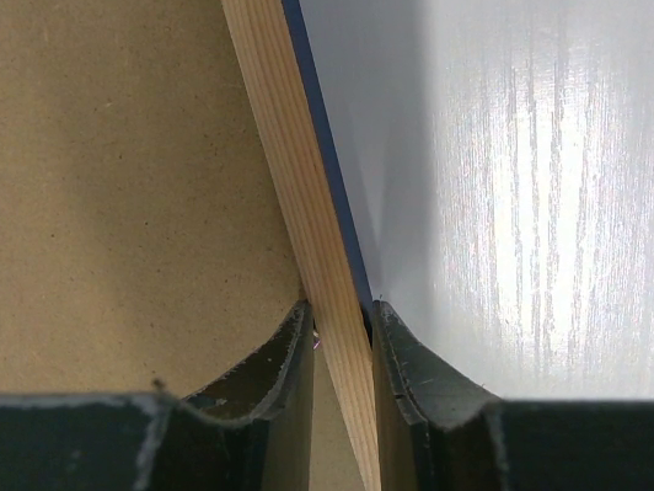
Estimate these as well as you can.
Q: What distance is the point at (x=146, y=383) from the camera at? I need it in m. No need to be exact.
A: About 0.17m.
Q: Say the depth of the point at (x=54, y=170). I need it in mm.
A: About 152mm.
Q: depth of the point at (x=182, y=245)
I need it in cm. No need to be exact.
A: About 15cm.
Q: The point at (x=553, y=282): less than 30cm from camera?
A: Yes.
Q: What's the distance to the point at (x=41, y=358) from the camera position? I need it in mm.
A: About 174mm.
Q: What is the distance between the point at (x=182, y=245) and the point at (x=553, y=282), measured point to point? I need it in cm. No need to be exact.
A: About 12cm.
